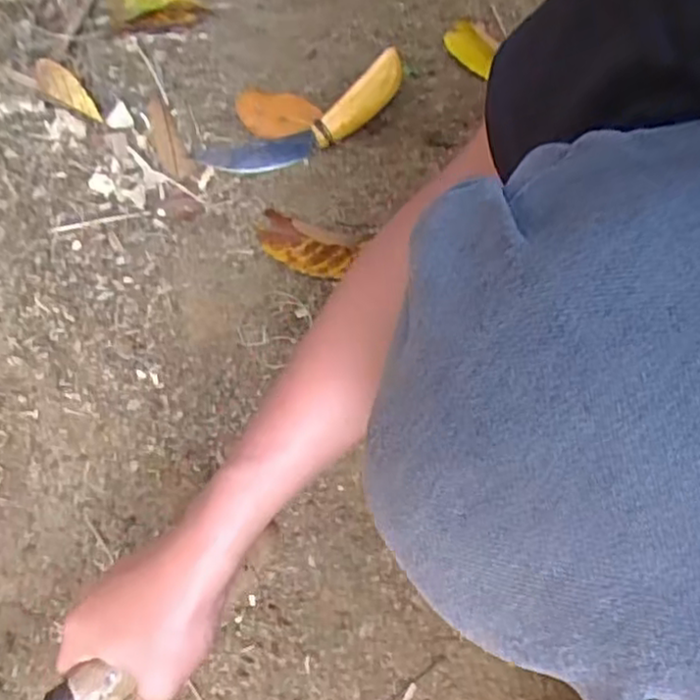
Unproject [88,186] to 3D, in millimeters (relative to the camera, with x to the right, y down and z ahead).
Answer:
(-235, -147, 638)

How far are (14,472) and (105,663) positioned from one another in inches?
8.98

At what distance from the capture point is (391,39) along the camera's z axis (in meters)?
0.749

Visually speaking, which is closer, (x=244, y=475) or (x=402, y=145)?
(x=244, y=475)

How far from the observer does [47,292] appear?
60.6 centimetres

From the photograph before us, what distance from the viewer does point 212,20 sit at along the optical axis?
2.388 feet

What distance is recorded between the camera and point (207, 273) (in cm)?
63.1

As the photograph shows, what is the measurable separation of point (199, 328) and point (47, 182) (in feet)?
0.632

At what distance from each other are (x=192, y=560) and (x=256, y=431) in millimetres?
77

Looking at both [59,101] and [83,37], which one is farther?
[83,37]

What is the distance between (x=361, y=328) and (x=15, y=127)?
45.6 centimetres

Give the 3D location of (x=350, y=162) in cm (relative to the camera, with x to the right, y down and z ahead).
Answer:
(0.0, -18.0, 67.9)

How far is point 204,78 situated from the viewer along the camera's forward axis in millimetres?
699

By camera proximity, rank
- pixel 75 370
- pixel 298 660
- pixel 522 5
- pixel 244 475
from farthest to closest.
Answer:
pixel 522 5, pixel 75 370, pixel 298 660, pixel 244 475

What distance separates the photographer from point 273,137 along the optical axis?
0.679 meters

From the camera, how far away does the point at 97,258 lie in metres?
0.627

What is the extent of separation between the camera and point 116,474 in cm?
57.5

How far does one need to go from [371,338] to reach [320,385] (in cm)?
3.7

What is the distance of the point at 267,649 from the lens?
531 mm

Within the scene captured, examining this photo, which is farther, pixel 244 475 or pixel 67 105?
pixel 67 105

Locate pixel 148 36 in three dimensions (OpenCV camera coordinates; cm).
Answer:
(-20.0, -31.1, 70.6)

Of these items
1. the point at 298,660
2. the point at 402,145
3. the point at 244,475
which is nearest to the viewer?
the point at 244,475

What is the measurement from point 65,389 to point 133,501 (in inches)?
4.38
